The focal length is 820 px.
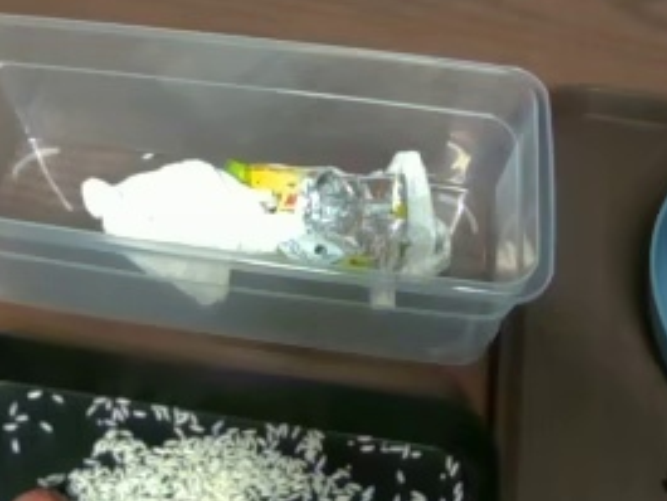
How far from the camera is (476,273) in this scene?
1.447 feet

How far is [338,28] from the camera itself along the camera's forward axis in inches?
21.95

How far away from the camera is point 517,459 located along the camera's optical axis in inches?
15.93

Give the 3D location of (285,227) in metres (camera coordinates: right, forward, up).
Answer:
(-0.026, 0.429, 0.012)

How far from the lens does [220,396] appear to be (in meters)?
0.412

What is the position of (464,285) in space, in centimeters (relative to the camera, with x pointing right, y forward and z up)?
(5.4, 34.9, -1.4)

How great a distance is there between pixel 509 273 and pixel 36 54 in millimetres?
278

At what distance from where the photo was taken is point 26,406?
0.409m

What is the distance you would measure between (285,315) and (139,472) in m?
0.102

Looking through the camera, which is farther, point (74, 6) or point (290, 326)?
point (74, 6)

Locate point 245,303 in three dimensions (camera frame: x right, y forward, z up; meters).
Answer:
(-0.044, 0.404, -0.025)

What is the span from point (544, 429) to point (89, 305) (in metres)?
0.240

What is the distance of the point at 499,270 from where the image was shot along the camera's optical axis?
1.340ft

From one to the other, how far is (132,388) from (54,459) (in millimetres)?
49

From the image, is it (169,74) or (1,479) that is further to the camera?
(169,74)

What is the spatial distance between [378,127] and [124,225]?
149 mm

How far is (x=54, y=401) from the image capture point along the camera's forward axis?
410 millimetres

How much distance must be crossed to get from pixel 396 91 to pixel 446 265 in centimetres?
9.4

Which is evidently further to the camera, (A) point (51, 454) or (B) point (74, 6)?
(B) point (74, 6)

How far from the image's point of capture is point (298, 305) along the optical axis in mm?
397

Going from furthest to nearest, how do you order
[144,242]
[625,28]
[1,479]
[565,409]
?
[625,28] > [565,409] > [1,479] > [144,242]

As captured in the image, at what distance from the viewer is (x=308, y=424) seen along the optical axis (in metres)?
0.409

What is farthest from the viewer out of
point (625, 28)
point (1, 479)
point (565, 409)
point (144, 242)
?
point (625, 28)
